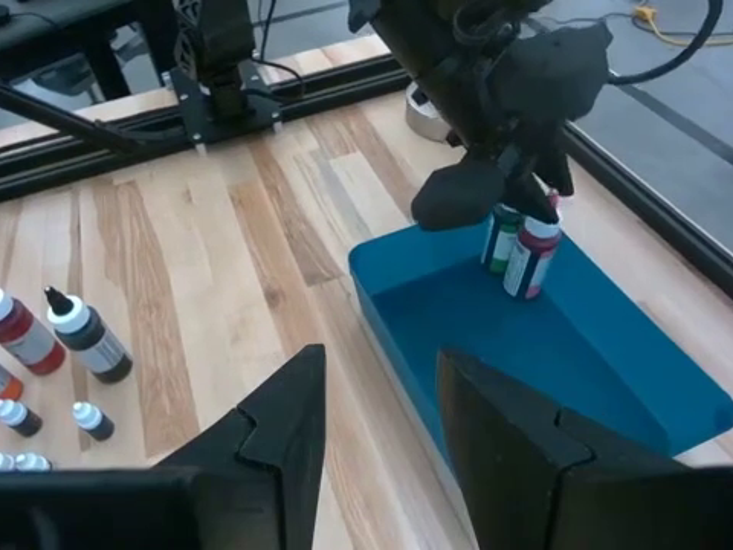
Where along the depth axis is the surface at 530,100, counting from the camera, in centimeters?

32.1 cm

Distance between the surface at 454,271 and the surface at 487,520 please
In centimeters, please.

43.1 cm

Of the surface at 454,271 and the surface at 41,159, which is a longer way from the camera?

the surface at 41,159

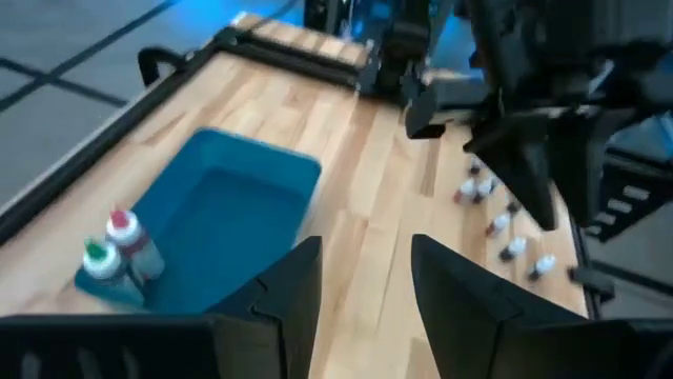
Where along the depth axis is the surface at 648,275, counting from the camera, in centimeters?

161.0 cm

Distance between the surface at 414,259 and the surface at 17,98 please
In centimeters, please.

234.9 cm

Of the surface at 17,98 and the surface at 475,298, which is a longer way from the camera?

the surface at 17,98

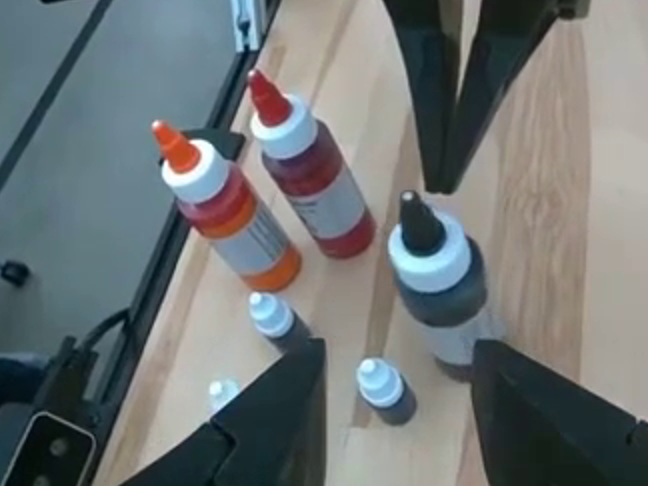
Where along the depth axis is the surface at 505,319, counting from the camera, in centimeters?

30.3 cm

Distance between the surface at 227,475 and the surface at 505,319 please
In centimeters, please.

25.9 cm

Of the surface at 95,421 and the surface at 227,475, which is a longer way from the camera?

the surface at 95,421

